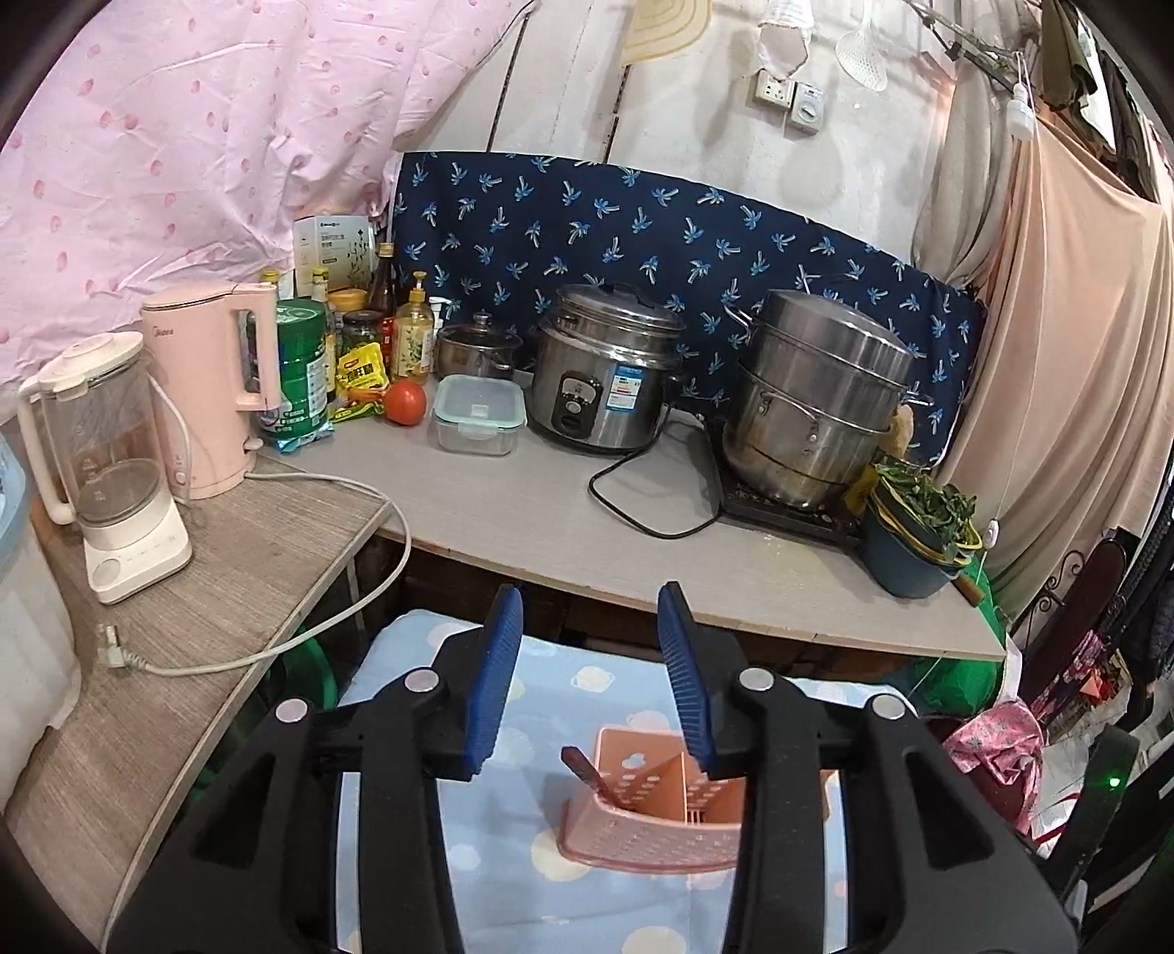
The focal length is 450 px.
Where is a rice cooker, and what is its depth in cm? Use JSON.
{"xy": [609, 362], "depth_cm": 68.3}
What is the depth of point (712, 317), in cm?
90.4
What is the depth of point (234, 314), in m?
0.36
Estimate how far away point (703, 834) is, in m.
0.20
